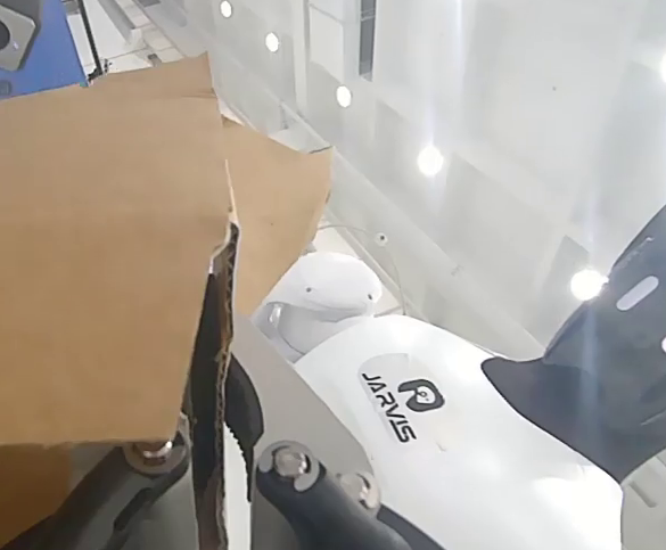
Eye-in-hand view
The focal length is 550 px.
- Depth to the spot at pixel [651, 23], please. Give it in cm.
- 430.1 cm, roughly.
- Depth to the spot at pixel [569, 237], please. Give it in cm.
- 512.5 cm, roughly.
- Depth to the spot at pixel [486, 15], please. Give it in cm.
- 500.9 cm, roughly.
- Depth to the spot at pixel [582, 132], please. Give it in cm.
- 485.7 cm, roughly.
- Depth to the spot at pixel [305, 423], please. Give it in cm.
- 9.9 cm, roughly.
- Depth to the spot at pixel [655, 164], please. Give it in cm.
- 464.8 cm, roughly.
